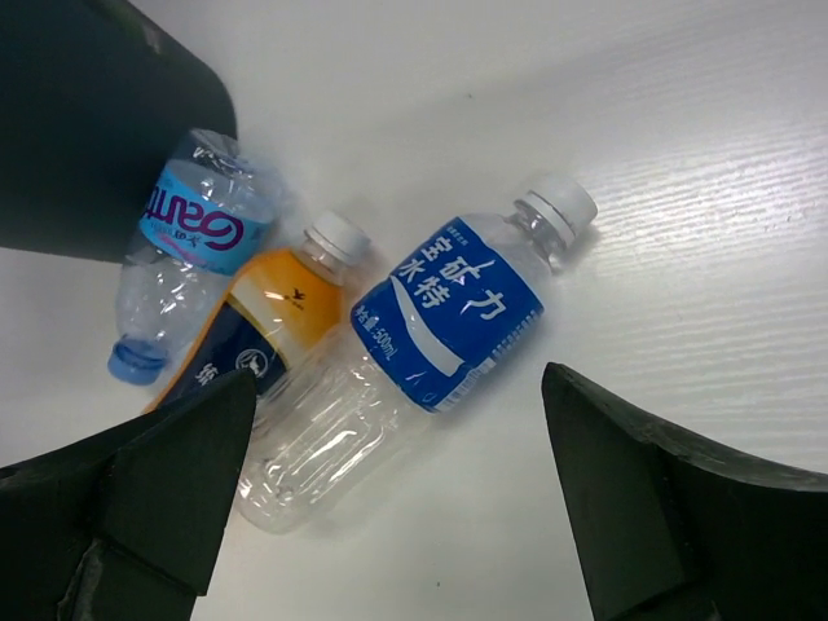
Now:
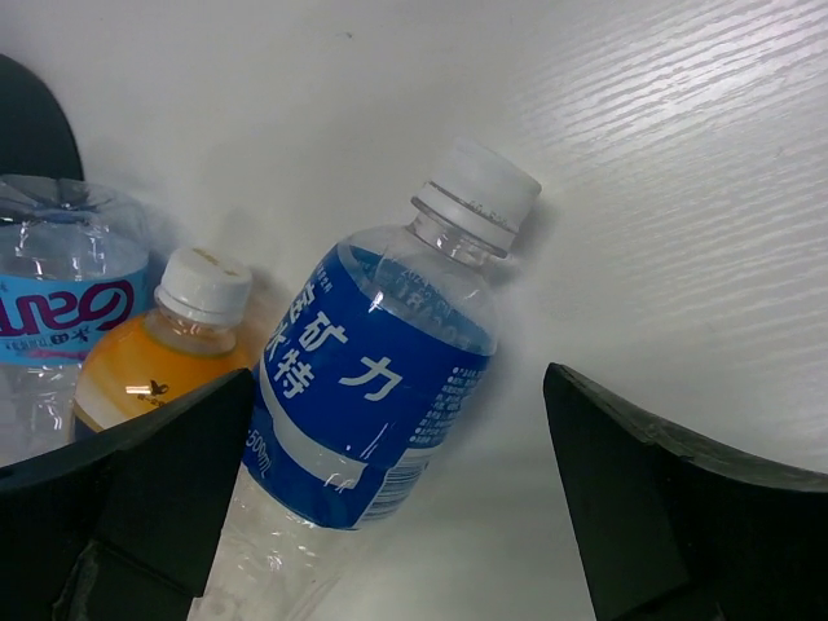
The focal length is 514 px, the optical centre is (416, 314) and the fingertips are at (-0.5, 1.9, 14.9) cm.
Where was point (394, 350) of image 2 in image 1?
[506, 289]
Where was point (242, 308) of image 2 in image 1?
[359, 257]
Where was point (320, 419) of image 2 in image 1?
[446, 324]
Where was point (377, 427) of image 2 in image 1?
[479, 337]
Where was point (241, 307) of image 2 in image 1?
[359, 256]
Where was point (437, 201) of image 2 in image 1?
[536, 204]
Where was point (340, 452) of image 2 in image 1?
[451, 349]
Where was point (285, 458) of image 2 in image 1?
[411, 347]
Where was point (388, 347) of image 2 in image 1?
[504, 286]
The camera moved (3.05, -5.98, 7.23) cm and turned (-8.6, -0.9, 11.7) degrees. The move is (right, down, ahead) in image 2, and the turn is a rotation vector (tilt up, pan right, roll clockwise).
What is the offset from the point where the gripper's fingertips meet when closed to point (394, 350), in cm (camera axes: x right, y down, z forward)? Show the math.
In image 1: (506, 289)
Lens distortion: small
With the camera's turn undone = (506, 289) rotated by (8.6, 0.9, -11.7) degrees = (501, 192)
Parallax in y = 192 − 350 = -158 px
Pixels from centre = 192 − 314 = -122 px
Depth = (focal length × move down − pixels from centre × move ahead) / parallax = (514 × (-5.98) − (-122) × 7.23) / (-158) = (-3073.72 − (-882.06)) / (-158) = -2191.66 / (-158) = 13.9 cm
Right of the camera = (x − centre x) × depth / focal length = (394 − 416) × 13.9 / 514 = -0.6 cm
Down from the camera = (y − centre y) × depth / focal length = (350 − 314) × 13.9 / 514 = 1.0 cm
Offset = (right, down, depth) − fingertips = (-0.6, 1.0, 13.9) − (-0.5, 1.9, 14.9) = (-0.1, -0.9, -1.0) cm
If I closed now, would that point be between the fingertips? maybe
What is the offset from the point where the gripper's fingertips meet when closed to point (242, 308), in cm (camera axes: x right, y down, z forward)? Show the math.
In image 1: (359, 257)
Lens distortion: small
With the camera's turn undone = (359, 257) rotated by (8.6, 0.9, -11.7) degrees = (347, 190)
Parallax in y = 190 − 308 = -118 px
Pixels from centre = 190 − 314 = -124 px
Depth = (focal length × move down − pixels from centre × move ahead) / parallax = (514 × (-5.98) − (-124) × 7.23) / (-118) = (-3073.72 − (-896.52)) / (-118) = -2177.2 / (-118) = 18.5 cm
Right of the camera = (x − centre x) × depth / focal length = (242 − 416) × 18.5 / 514 = -6.3 cm
Down from the camera = (y − centre y) × depth / focal length = (308 − 314) × 18.5 / 514 = -0.2 cm
Offset = (right, down, depth) − fingertips = (-6.3, -0.2, 18.5) − (-0.5, 1.9, 14.9) = (-5.8, -2.1, 3.6) cm
If I closed now, would that point be between the fingertips? no
